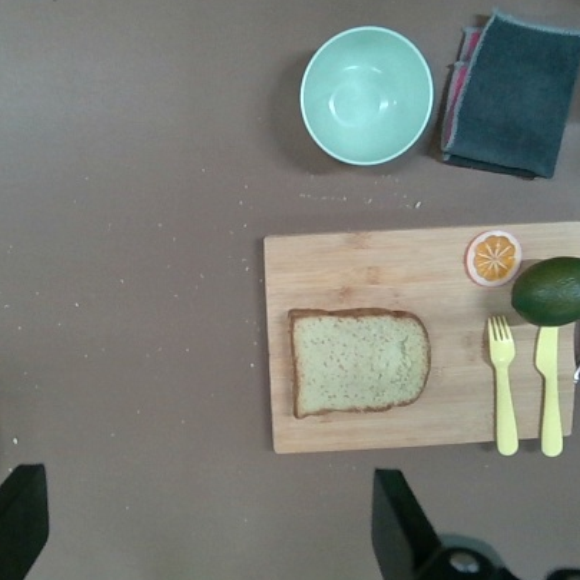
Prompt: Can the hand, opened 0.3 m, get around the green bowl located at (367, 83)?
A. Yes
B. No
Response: A.

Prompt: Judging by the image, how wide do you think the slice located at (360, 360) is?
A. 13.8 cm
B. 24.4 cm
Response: A.

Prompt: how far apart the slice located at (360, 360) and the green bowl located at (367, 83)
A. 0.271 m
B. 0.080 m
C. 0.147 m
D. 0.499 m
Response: A.

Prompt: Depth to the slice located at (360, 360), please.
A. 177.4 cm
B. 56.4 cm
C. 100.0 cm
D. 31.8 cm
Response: B.

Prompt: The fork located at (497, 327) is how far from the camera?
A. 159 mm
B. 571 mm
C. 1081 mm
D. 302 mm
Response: B.

